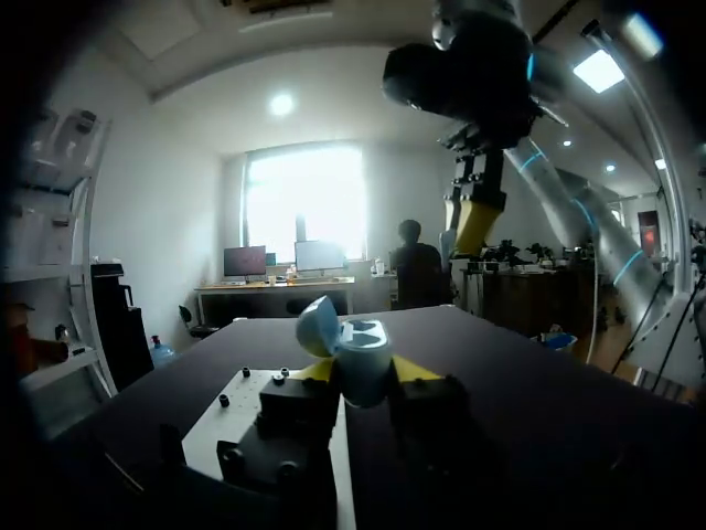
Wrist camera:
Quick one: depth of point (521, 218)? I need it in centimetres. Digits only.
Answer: 246.1
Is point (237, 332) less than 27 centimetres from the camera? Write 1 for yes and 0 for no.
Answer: 0
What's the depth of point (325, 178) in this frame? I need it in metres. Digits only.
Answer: 2.788
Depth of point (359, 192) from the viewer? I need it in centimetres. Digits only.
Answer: 280.6
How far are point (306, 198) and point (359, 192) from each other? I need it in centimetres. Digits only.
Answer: 67.7
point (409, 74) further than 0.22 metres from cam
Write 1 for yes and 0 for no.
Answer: 0
